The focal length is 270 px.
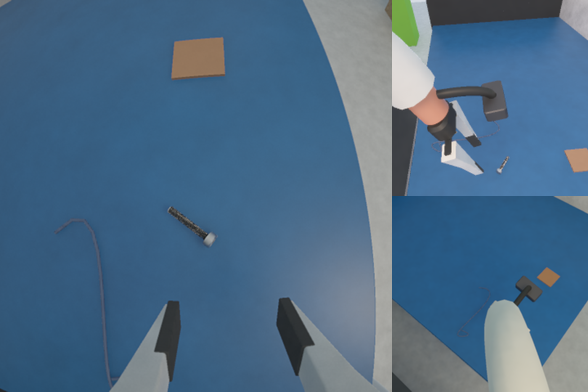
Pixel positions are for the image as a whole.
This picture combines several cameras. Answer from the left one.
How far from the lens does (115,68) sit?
32.3cm

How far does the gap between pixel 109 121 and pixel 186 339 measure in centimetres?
26.0

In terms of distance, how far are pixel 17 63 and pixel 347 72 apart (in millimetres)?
1303

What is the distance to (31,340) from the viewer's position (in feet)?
0.858

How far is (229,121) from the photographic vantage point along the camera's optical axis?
280 millimetres

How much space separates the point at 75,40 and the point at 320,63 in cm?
37.1

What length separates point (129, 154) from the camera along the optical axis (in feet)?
0.952

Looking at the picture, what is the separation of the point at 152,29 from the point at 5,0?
0.558 m

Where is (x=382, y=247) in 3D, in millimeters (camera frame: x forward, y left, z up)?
(869, -742, -207)

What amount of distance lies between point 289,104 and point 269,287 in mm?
199

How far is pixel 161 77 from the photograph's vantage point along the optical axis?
30.7 cm

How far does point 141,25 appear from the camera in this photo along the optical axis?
336 mm

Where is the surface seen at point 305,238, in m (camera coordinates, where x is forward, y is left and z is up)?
(0.243, -0.107, -0.042)

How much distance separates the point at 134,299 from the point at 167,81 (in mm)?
254

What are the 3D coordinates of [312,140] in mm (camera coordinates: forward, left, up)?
(262, -124, 60)

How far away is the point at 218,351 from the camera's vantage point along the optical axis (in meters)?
0.232

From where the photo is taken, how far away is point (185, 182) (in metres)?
0.273

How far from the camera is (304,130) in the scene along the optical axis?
10.47 inches
